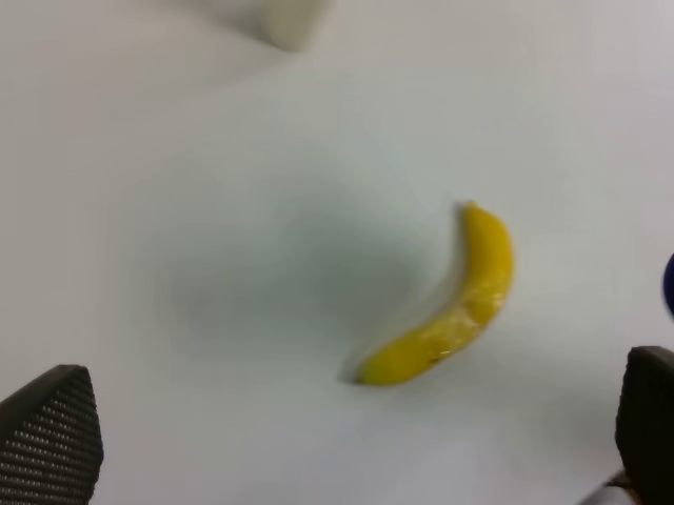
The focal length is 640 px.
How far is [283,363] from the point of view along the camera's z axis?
0.474 m

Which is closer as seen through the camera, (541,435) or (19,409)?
(19,409)

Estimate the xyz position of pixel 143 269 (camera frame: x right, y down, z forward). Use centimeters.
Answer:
(-13.8, 1.1, 45.3)

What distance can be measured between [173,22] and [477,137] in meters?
0.272

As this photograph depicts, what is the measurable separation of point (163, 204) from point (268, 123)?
10.6 centimetres

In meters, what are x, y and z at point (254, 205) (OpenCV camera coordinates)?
(-0.066, -0.037, 0.490)

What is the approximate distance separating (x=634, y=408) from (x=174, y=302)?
0.381 m

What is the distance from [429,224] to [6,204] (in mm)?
315

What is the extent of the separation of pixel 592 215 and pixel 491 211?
0.108 metres

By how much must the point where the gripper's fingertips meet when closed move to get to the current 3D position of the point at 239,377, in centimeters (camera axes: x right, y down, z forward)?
(-7.6, 6.1, 34.2)

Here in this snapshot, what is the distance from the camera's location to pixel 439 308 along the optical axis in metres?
0.520

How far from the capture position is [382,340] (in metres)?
0.504

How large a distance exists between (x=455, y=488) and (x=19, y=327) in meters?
0.335

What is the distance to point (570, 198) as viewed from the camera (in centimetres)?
59.3

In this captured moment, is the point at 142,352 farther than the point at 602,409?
No

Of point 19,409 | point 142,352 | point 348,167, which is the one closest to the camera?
point 19,409

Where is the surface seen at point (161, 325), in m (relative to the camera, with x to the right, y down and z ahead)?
(-0.125, 0.050, 0.450)

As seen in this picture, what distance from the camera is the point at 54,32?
0.462 metres

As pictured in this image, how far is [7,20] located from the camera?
0.453m

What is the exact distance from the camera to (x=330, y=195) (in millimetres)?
514

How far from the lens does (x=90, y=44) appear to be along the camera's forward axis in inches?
18.49

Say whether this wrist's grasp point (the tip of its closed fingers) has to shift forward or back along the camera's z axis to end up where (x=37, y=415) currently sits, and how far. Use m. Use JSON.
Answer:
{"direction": "back", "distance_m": 0.021}

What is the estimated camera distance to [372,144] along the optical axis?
53.6 centimetres

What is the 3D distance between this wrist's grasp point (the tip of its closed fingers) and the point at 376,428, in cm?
38.4

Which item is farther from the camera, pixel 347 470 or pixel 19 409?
pixel 347 470

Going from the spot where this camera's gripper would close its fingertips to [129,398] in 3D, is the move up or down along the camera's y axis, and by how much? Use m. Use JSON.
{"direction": "down", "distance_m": 0.069}

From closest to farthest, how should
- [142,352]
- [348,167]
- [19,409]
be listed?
[19,409]
[142,352]
[348,167]
